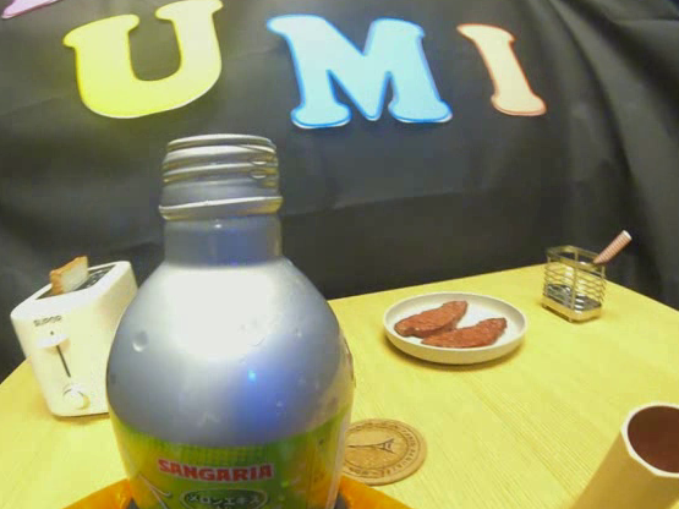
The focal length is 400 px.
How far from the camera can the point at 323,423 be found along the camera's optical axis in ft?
0.27

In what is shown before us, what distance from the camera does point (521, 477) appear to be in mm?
256

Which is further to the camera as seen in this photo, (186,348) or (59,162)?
(59,162)

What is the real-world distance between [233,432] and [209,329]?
24 millimetres

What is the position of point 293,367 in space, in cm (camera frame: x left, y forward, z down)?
(0.9, 7.8, 2.6)

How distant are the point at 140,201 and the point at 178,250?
0.65m

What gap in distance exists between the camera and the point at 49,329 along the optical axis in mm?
319

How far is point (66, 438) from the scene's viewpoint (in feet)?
1.03

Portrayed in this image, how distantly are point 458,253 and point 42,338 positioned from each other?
2.496ft

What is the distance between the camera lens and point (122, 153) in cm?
62.3

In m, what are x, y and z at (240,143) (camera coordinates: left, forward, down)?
(0.021, 0.087, -0.030)

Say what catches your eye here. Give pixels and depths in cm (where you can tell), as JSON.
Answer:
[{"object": "small wire holder", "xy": [574, 284]}, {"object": "wooden table", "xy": [520, 439], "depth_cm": 30.6}, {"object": "white toaster", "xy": [74, 350], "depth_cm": 33.1}, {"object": "tall cream cup", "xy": [638, 483]}, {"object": "round cork coaster", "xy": [384, 452], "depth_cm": 30.7}, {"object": "uncapped silver bottle", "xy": [229, 378], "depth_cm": 7.2}]

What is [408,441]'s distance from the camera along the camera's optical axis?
319mm

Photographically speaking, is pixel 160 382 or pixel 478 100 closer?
pixel 160 382

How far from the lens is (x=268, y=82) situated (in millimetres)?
683

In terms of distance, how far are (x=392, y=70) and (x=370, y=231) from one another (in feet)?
1.29

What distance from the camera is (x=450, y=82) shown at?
2.583 feet

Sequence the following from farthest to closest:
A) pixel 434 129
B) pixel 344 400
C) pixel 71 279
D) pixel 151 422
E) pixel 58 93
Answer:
pixel 434 129 → pixel 58 93 → pixel 71 279 → pixel 344 400 → pixel 151 422
